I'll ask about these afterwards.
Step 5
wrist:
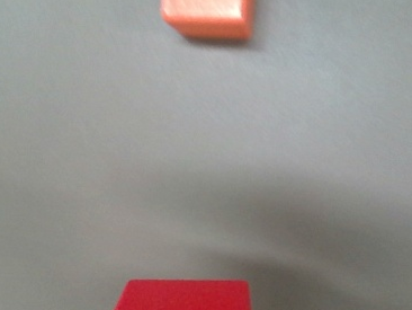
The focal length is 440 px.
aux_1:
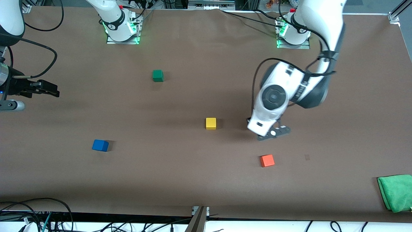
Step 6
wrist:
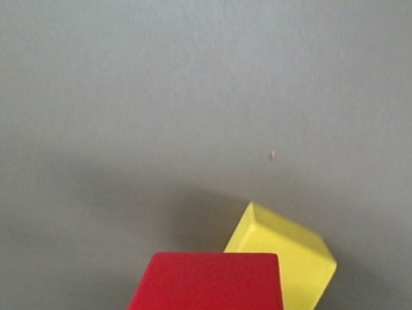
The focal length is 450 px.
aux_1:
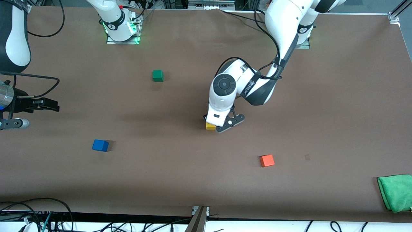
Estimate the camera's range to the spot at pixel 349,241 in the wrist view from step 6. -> Looking through the camera, the spot at pixel 349,241 in the wrist view from step 6 is about 26.9 cm away.
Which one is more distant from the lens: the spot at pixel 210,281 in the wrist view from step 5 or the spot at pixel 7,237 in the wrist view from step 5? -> Measured from the camera, the farther of the spot at pixel 210,281 in the wrist view from step 5 and the spot at pixel 7,237 in the wrist view from step 5 is the spot at pixel 7,237 in the wrist view from step 5.
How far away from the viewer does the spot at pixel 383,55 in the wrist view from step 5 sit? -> The spot at pixel 383,55 in the wrist view from step 5 lies at roughly 28.9 cm from the camera.
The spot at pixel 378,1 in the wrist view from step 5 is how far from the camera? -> The depth of the spot at pixel 378,1 in the wrist view from step 5 is 28.8 cm.
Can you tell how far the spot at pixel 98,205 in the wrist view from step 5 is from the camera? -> The spot at pixel 98,205 in the wrist view from step 5 is at a depth of 33.4 cm.
